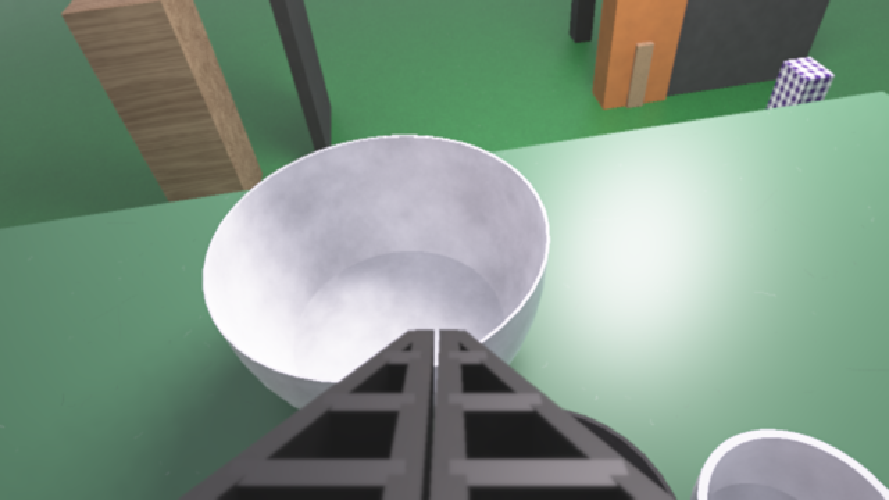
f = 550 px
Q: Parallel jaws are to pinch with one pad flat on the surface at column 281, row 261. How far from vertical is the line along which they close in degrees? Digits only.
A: 71
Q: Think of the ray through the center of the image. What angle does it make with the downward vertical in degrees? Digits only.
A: 45
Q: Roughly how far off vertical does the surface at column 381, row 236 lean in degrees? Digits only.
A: 30
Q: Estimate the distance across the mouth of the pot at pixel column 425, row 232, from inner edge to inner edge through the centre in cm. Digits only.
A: 24.7
